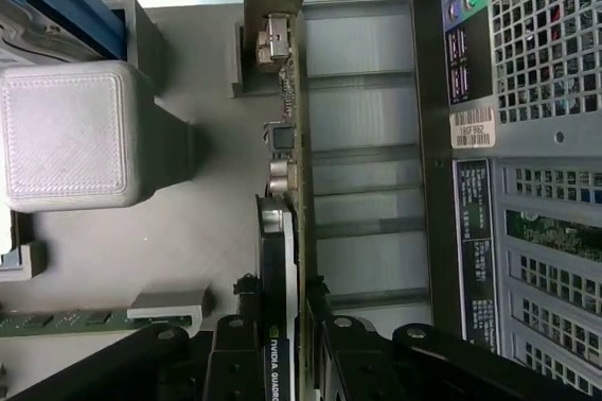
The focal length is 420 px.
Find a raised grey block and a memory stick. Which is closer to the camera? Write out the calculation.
Raised grey block: pixel (63, 133), depth ~ 7.9 cm
Memory stick: pixel (31, 327), depth ~ 20.0 cm
Depths: 7.9 < 20.0
Answer: raised grey block
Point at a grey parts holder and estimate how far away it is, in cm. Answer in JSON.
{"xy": [199, 255], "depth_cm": 22.0}
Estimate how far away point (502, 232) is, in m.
0.204
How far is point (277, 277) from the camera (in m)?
0.142
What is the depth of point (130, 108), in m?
0.081
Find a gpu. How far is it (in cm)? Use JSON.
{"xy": [297, 170], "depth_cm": 14.8}
